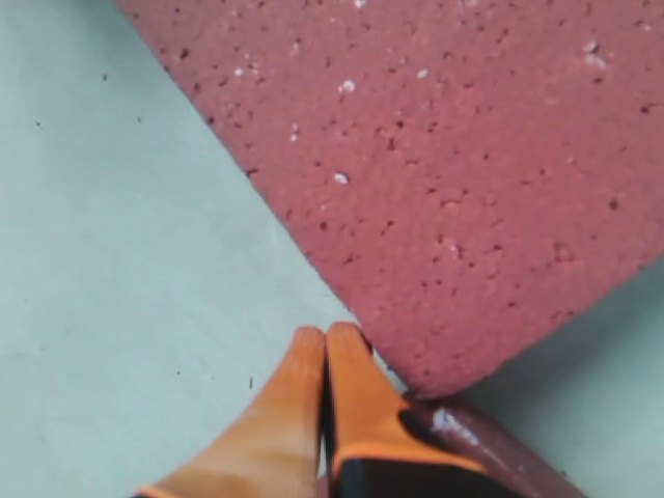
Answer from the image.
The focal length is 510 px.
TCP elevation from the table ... 0.042 m
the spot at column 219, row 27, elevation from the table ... 0.056 m
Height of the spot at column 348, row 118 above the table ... 0.053 m
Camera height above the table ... 0.161 m
